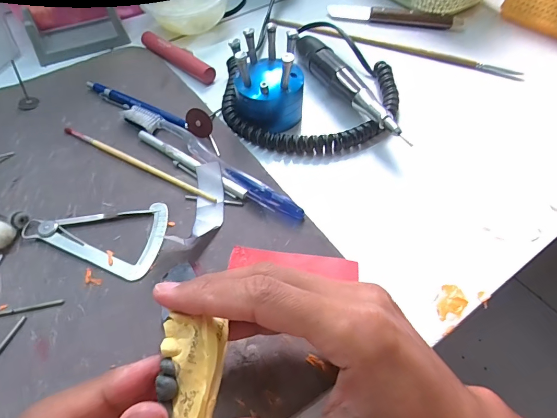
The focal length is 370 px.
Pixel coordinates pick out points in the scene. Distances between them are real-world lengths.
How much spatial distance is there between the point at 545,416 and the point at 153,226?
4.903 feet

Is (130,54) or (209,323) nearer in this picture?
(209,323)

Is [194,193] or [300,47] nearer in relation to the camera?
[194,193]

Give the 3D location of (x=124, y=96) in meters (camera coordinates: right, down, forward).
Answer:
(-0.143, -0.104, 0.341)

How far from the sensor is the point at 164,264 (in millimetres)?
247

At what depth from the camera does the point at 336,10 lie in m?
0.442

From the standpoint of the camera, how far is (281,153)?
12.23 inches

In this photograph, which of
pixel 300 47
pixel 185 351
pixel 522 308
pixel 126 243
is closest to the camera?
pixel 185 351

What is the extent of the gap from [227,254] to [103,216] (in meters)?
0.100

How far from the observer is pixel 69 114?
1.118 feet

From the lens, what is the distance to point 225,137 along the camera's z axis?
1.033 ft

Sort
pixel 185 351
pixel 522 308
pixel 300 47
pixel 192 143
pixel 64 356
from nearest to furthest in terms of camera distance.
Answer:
pixel 185 351 → pixel 64 356 → pixel 192 143 → pixel 300 47 → pixel 522 308

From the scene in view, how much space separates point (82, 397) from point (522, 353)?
54.21 inches

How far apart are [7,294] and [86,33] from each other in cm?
31.2

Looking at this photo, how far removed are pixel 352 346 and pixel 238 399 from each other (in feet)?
0.306

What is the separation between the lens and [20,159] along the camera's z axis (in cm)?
30.5

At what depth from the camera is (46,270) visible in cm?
24.5

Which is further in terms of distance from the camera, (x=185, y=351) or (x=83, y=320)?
(x=83, y=320)

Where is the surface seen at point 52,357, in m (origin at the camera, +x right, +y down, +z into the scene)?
(-0.131, 0.086, 0.213)

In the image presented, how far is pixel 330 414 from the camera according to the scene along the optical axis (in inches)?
5.84

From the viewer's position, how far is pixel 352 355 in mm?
138

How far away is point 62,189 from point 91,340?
129 millimetres

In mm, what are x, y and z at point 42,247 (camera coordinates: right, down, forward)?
(-164, 27, 255)
